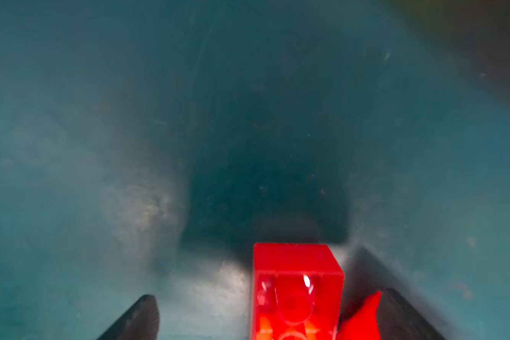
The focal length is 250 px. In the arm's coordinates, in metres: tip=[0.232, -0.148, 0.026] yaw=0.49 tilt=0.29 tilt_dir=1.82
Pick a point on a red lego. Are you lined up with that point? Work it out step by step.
Red lego: at (297, 272)
Spot straight below the gripper: (261, 300)
Gap right in the image ≈ 0.012 m
Gap up in the image ≈ 0.010 m
Image right, in the arm's axes = (cos(yaw), sin(yaw)) = (cos(0.49), sin(0.49)) = (0.882, 0.471)
Image up, in the arm's axes = (-sin(yaw), cos(yaw)) = (-0.471, 0.882)
Move = gap right * image right + gap up * image up = 0.012 * (0.882, 0.471) + 0.010 * (-0.471, 0.882) = (0.006, 0.014) m
Target = tip + move = (0.232, -0.148) + (0.006, 0.014) = (0.238, -0.134) m
Distance to move = sqrt(0.006^2 + 0.014^2) = 0.015 m
Lined up (within 0.02 m)? 0.015 < 0.02, so yes
